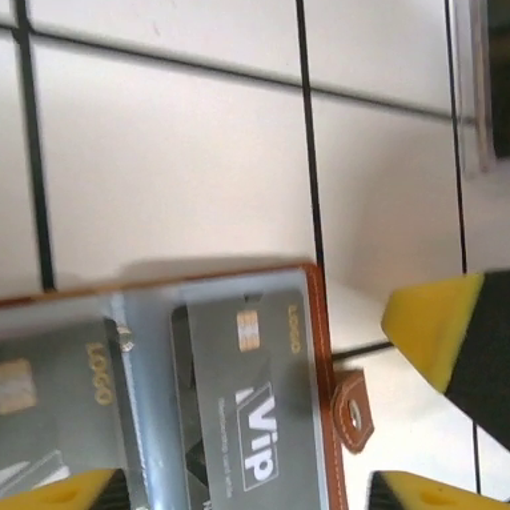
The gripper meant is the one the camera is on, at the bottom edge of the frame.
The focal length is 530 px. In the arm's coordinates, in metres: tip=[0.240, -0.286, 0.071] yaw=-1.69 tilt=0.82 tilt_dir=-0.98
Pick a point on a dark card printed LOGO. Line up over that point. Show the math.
Dark card printed LOGO: pixel (257, 405)
Spot straight below the gripper: (118, 442)
Offset right in the image ~ 0.047 m
Offset up in the image ~ 0.006 m
Image right, in the arm's axes = (cos(yaw), sin(yaw)) = (cos(-1.69), sin(-1.69)) = (-0.119, -0.993)
Image up, in the arm's axes = (-sin(yaw), cos(yaw)) = (0.993, -0.119)
Move = offset right * image right + offset up * image up = 0.047 * (-0.119, -0.993) + 0.006 * (0.993, -0.119) = (0.000, -0.047) m
New position = tip + move = (0.240, -0.286) + (0.000, -0.047) = (0.240, -0.333) m
Distance to move = sqrt(0.000**2 + (-0.047)**2) = 0.047 m
Lined up before moving (within 0.02 m)? 0.047 >= 0.02, so no
